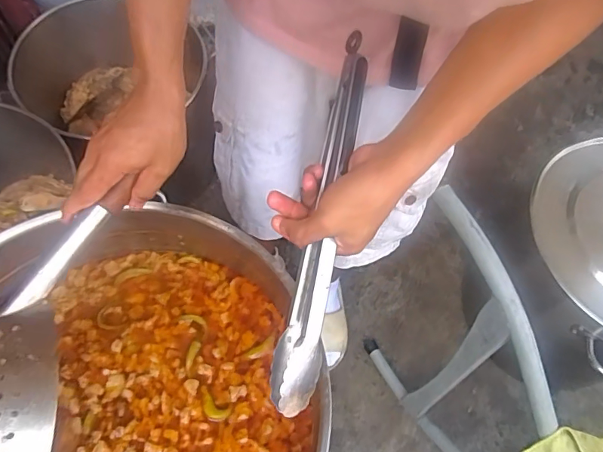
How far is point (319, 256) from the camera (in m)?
0.421
